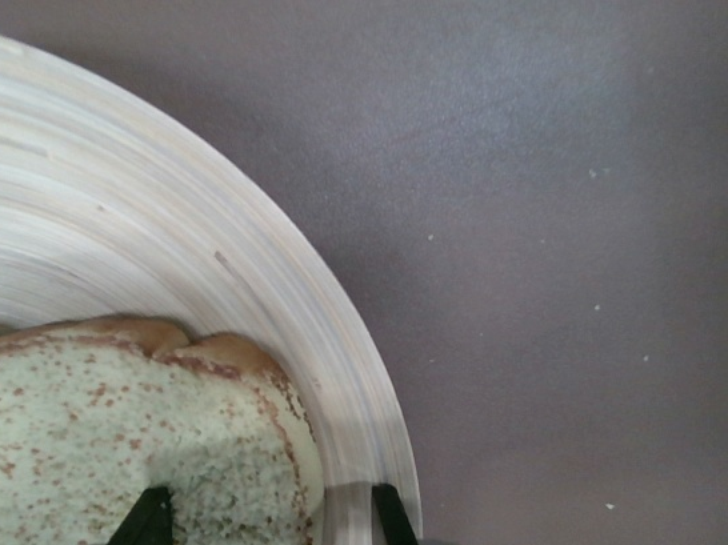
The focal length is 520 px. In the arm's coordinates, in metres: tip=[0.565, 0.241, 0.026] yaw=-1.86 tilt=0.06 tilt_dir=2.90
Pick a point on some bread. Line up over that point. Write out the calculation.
Bread: pixel (22, 443)
Spot straight below the gripper: (270, 509)
Gap right in the picture ≈ -0.074 m
Gap up in the picture ≈ 0.026 m
Picture right, in the arm's axes = (cos(yaw), sin(yaw)) = (cos(-1.86), sin(-1.86)) = (-0.285, -0.958)
Picture up, in the arm's axes = (-sin(yaw), cos(yaw)) = (0.958, -0.285)
Move = gap right × picture right + gap up × picture up = -0.074 × (-0.285, -0.958) + 0.026 × (0.958, -0.285) = (0.046, 0.063) m
Goal = tip + move = (0.565, 0.241) + (0.046, 0.063) = (0.611, 0.304) m
Length of the move = √(0.046² + 0.063²) = 0.078 m
Lined up already (within 0.02 m)? 0.078 ≥ 0.02, so no
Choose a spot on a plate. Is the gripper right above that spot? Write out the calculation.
Plate: pixel (42, 199)
Spot straight below the gripper: (270, 509)
Gap right in the picture ≈ -0.063 m
Gap up in the picture ≈ 0.097 m
Picture right, in the arm's axes = (cos(yaw), sin(yaw)) = (cos(-1.86), sin(-1.86)) = (-0.285, -0.958)
Picture up, in the arm's axes = (-sin(yaw), cos(yaw)) = (0.958, -0.285)
Move = gap right × picture right + gap up × picture up = -0.063 × (-0.285, -0.958) + 0.097 × (0.958, -0.285) = (0.111, 0.033) m
Goal = tip + move = (0.565, 0.241) + (0.111, 0.033) = (0.676, 0.274) m
Length of the move = √(0.111² + 0.033²) = 0.116 m
Lined up (within 0.02 m)? 0.116 ≥ 0.02, so no
